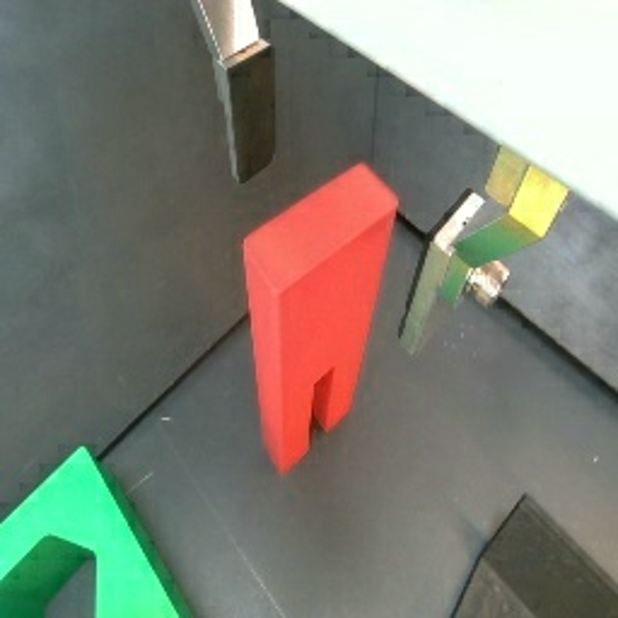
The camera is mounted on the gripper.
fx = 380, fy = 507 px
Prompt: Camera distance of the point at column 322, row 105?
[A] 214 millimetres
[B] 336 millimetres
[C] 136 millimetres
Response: B

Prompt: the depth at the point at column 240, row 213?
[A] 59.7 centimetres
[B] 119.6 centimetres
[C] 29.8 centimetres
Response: C

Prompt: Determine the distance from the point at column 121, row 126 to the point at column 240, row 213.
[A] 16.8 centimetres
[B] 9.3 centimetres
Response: B

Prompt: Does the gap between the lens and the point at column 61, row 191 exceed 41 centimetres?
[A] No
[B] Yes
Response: A

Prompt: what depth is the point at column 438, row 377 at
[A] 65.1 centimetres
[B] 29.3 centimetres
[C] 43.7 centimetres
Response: B

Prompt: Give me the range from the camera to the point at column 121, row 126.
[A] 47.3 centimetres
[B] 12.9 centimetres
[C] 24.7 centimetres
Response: C

